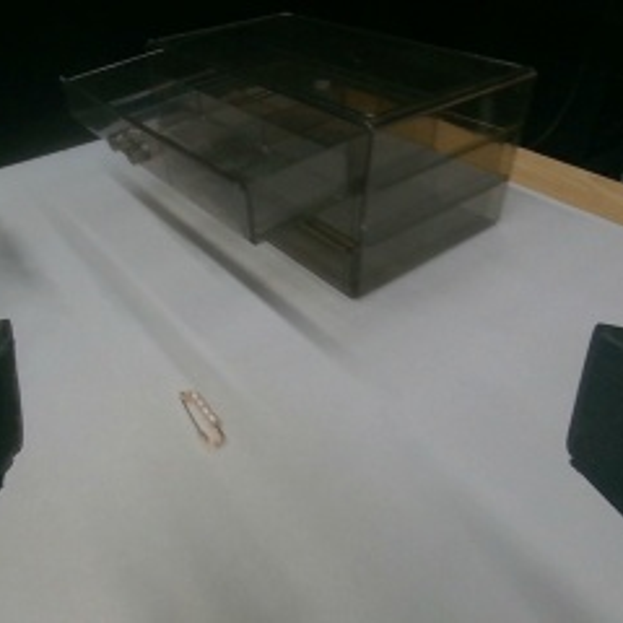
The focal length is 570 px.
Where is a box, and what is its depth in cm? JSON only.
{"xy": [330, 131], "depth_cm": 28.7}
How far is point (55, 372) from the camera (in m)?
0.305
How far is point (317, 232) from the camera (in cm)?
33.7
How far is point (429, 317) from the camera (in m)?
0.319
